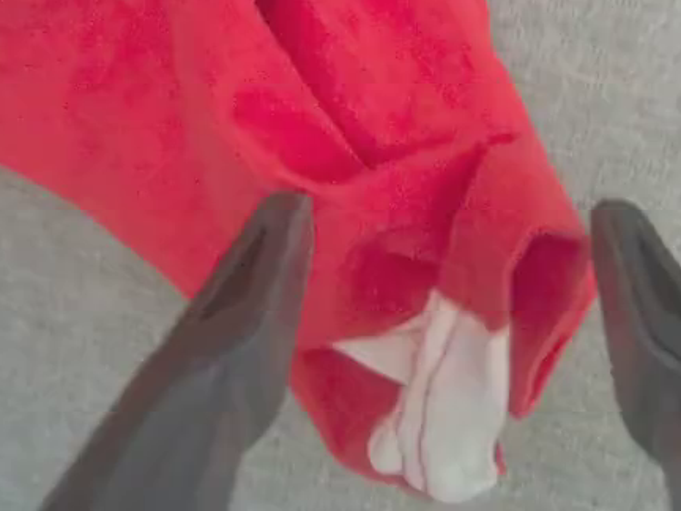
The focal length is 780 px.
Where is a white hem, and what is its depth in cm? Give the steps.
Pixel: (437, 399)
Opposite edges: (417, 316), (468, 500)
Span in pixels = sqrt((468 - 417)^2 + (500 - 316)^2) = 191 px
Real span: about 3.6 cm
Depth = focal length * real span / span in pixels = 780 * 3.6 / 191 = 14.7 cm
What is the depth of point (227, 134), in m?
0.13
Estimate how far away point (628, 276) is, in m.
0.09
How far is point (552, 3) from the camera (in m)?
0.16
